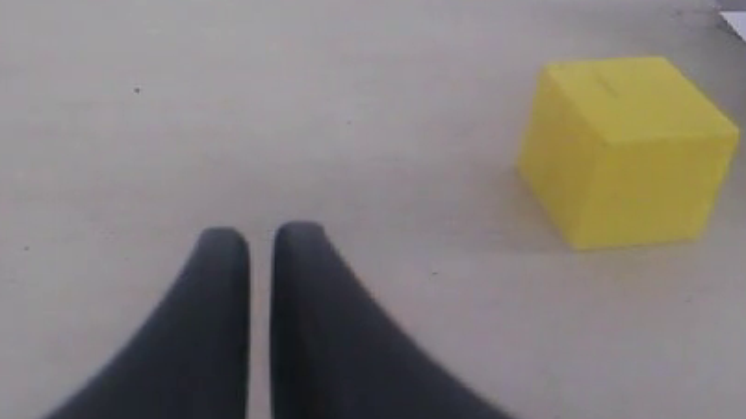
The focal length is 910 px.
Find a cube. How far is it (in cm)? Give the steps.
Position in the image: (626, 152)
Opposite edges: (519, 158), (736, 145)
Span in the image = √((736 − 519)² + (158 − 145)²) = 217 px
Real span ≈ 9.1 cm
Distance = focal length × real span ÷ span in the image = 910 × 9.1 ÷ 217 = 38.2 cm
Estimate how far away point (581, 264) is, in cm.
38.7
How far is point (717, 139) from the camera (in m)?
0.369
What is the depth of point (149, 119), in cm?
46.1
